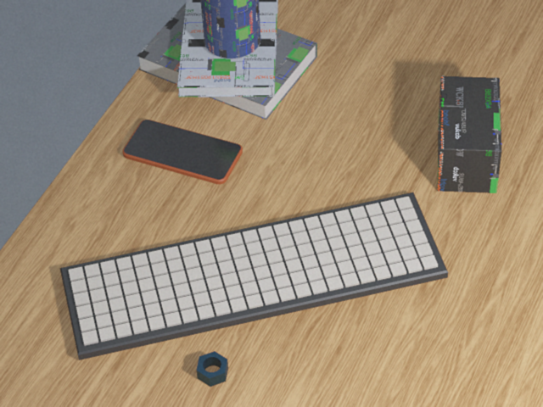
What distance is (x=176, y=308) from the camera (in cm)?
170.3

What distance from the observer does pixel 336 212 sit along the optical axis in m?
1.790

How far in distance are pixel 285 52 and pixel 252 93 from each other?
0.091 meters

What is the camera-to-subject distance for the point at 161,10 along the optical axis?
3.140 meters

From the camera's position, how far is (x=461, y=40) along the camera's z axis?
79.07 inches

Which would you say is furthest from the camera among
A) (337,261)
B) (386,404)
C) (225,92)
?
(225,92)

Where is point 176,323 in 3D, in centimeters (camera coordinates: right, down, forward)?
(-10.8, 13.5, 168.8)

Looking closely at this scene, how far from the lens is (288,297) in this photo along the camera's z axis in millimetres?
1708

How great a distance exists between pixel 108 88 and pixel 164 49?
1.028 m

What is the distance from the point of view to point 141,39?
308.3cm

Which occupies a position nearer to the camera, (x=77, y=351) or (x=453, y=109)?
(x=77, y=351)

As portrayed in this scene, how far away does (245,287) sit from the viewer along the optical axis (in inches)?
67.67

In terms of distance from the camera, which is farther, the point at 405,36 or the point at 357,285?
the point at 405,36

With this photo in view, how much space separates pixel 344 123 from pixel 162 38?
27.7cm

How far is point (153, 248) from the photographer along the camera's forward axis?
1766 millimetres

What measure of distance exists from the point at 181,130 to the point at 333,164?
0.653 ft

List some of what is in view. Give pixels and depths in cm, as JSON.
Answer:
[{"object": "box", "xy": [469, 135], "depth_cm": 178.6}, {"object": "phone", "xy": [182, 151], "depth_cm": 187.8}]

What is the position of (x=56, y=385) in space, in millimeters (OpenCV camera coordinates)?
(-238, 202, 1658)
